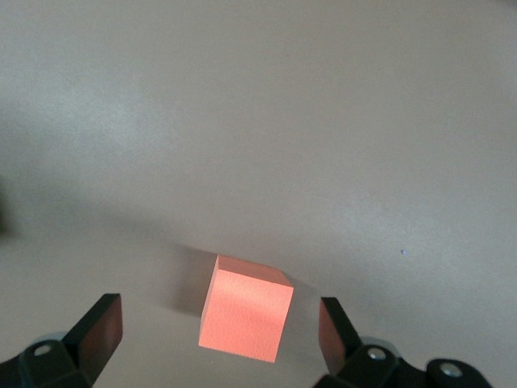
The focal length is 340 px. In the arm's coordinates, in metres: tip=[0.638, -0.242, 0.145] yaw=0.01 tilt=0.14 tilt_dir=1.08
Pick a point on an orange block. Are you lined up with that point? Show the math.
Orange block: at (245, 307)
Spot straight below the gripper: (220, 274)
Offset right in the image ≈ 0.019 m
Offset up in the image ≈ -0.026 m
Image right, in the arm's axes = (cos(yaw), sin(yaw)) = (cos(0.01), sin(0.01)) = (1.000, 0.010)
Image up, in the arm's axes = (-sin(yaw), cos(yaw)) = (-0.010, 1.000)
Move = offset right × image right + offset up × image up = 0.019 × (1.000, 0.010) + (-0.026) × (-0.010, 1.000) = (0.019, -0.026) m
Goal = tip + move = (0.638, -0.242) + (0.019, -0.026) = (0.657, -0.268) m
Length of the move = √(0.019² + (-0.026)²) = 0.032 m
Lined up (within 0.02 m)? 0.032 ≥ 0.02, so no
